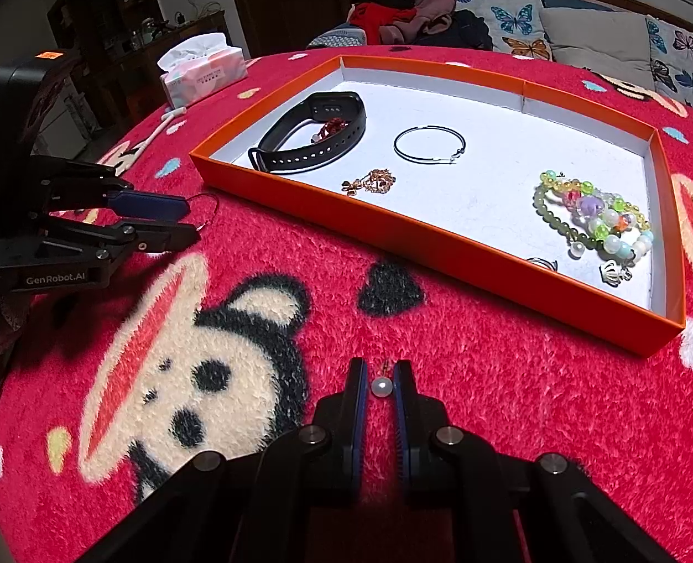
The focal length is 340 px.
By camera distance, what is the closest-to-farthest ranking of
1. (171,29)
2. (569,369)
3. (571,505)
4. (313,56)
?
(571,505)
(569,369)
(313,56)
(171,29)

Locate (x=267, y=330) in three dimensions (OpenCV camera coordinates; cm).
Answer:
(-3.6, 2.2, 15.1)

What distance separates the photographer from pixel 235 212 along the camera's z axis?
211mm

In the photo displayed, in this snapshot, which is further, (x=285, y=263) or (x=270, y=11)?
(x=270, y=11)

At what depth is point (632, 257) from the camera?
12.7cm

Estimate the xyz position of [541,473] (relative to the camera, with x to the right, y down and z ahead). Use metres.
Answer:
(0.043, 0.044, 0.059)

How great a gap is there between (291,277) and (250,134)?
15.4 cm

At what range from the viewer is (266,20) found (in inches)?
73.96

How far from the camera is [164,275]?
189 millimetres

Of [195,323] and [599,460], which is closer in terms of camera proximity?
[599,460]

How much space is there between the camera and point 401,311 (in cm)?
14.6

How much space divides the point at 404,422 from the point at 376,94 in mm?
283

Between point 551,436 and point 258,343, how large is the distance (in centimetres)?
12.8

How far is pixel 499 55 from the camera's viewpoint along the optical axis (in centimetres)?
33.6

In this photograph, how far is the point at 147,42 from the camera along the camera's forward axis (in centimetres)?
169.9

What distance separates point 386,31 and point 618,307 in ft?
4.694

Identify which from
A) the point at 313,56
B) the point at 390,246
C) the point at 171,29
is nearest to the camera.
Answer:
the point at 390,246

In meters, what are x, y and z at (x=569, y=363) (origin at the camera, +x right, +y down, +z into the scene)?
(0.091, 0.034, 0.116)

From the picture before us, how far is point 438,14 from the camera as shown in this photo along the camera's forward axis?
110.4cm

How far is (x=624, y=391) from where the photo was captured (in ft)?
0.331

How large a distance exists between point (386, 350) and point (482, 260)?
53 millimetres

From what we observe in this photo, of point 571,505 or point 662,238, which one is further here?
point 662,238

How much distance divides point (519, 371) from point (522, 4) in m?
1.764
